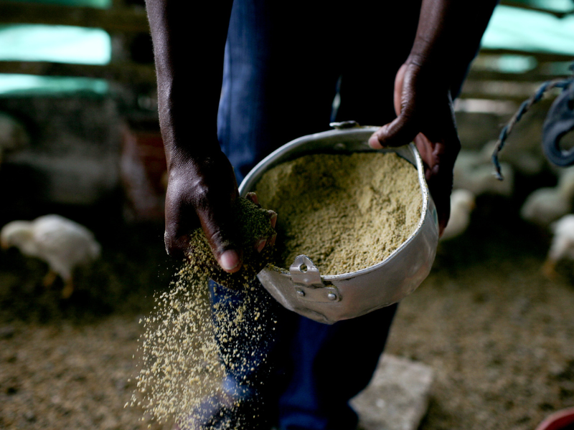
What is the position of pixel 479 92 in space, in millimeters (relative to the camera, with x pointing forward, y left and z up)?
(2874, -1307, 835)

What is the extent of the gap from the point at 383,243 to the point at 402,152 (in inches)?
8.5

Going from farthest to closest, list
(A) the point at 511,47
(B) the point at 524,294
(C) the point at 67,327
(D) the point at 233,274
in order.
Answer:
(A) the point at 511,47, (B) the point at 524,294, (C) the point at 67,327, (D) the point at 233,274

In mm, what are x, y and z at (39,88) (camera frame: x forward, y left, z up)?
(2282, 1330, 679)

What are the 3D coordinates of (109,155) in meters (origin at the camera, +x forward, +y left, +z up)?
(2.42, 1.01, 0.34)

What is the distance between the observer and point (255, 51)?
827mm

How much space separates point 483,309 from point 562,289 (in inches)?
21.9

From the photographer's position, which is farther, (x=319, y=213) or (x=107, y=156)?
(x=107, y=156)

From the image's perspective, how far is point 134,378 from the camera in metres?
1.35

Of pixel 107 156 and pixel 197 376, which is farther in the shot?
pixel 107 156

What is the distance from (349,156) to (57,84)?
6.87 ft

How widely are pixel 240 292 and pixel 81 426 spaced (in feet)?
2.40

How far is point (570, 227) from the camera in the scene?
2167 mm

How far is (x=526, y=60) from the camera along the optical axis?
3.10m

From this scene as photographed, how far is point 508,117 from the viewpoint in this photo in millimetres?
3045

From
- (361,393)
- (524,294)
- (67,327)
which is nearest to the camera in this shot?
(361,393)

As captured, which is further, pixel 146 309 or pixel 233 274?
pixel 146 309

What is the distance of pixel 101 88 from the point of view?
243 centimetres

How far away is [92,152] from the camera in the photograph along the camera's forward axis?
94.1 inches

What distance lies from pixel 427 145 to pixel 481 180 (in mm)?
2060

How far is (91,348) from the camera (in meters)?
1.48

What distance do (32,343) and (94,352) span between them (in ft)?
0.74

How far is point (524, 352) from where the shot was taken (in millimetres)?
1631
